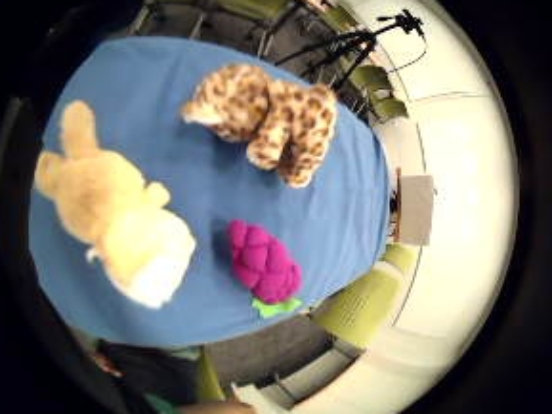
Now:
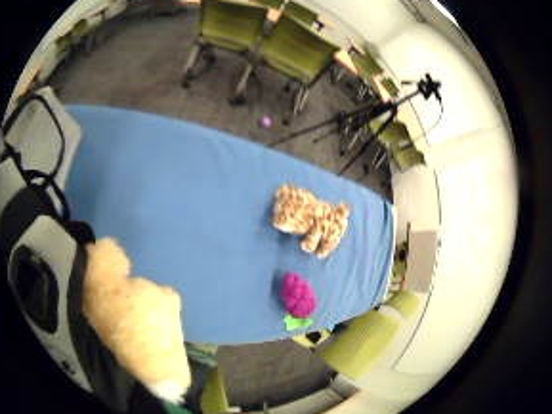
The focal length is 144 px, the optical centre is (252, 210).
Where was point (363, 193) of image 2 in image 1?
[348, 114]
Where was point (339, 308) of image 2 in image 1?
[335, 275]
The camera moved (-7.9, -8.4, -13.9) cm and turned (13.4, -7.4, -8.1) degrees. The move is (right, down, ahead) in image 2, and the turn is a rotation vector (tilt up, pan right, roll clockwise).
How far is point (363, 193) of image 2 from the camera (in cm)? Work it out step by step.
Same point in image 1: (348, 114)
Lens distortion: too large to triangulate
Estimated depth ≈ 43.6 cm
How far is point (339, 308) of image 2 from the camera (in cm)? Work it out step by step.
Same point in image 1: (335, 275)
Lens distortion: too large to triangulate
Estimated depth ≈ 33.6 cm
